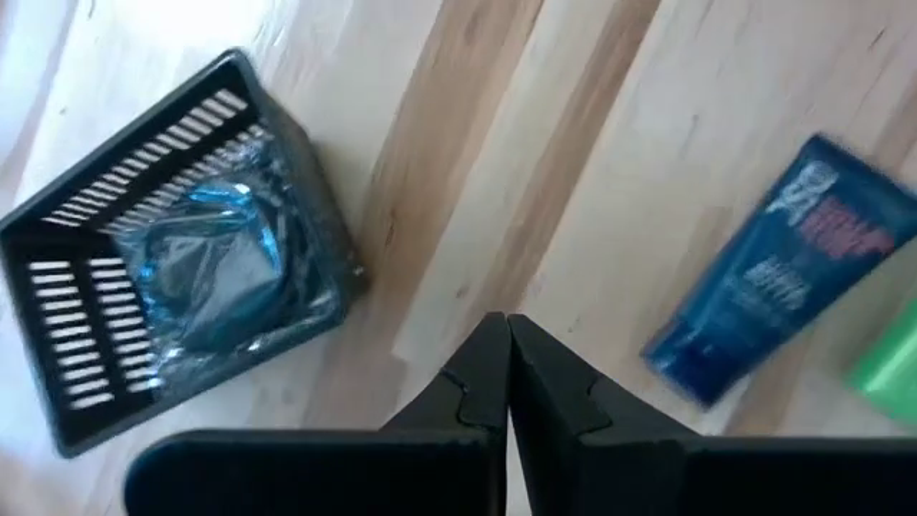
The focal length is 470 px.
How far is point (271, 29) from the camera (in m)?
0.23
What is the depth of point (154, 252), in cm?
23.0
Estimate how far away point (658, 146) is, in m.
0.18
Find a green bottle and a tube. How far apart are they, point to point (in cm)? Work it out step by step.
Green bottle: at (883, 377), depth ≈ 14.3 cm
Tube: at (833, 221), depth ≈ 15.7 cm
Offset across the image ≈ 5.0 cm
Depth offset = 15.7 - 14.3 = 1.4 cm
Straight-line distance = sqrt(offset across the image^2 + depth offset^2) = sqrt(5.0^2 + 1.4^2) = 5.2 cm
